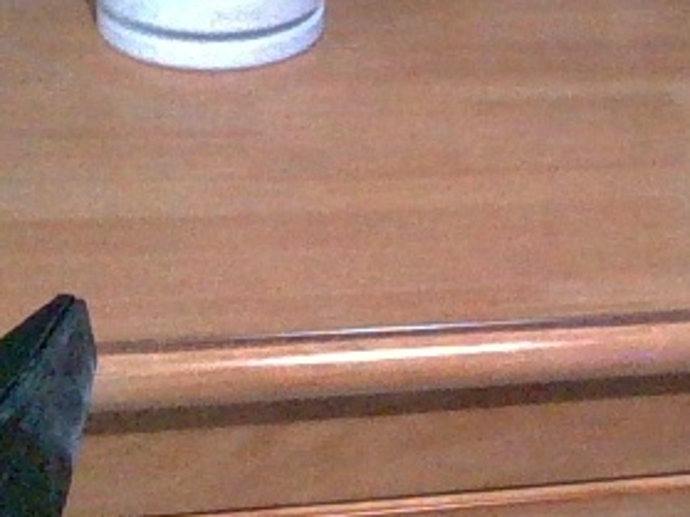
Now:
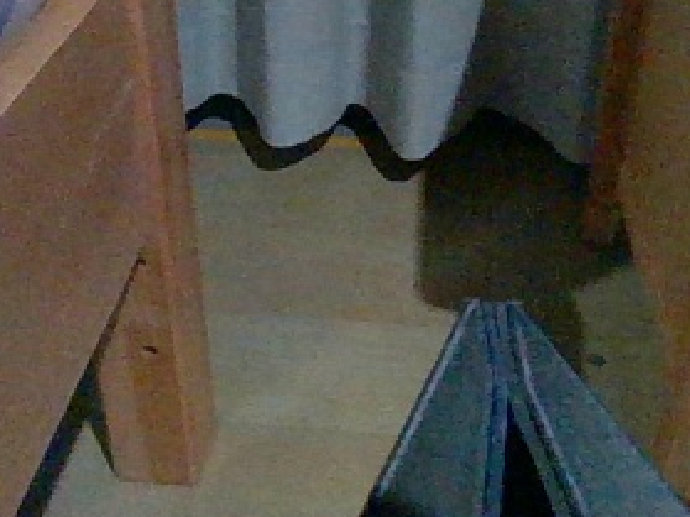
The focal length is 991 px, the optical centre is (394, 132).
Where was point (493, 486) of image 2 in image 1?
on the gripper
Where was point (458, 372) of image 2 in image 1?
on the gripper
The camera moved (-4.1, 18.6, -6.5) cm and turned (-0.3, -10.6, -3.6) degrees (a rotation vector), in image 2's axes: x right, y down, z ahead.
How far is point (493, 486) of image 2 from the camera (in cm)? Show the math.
Match in image 1: it moves with the camera, so can't triangulate
Depth ≈ 7.3 cm
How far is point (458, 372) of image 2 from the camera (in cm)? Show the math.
Match in image 1: it moves with the camera, so can't triangulate
Depth ≈ 8.6 cm
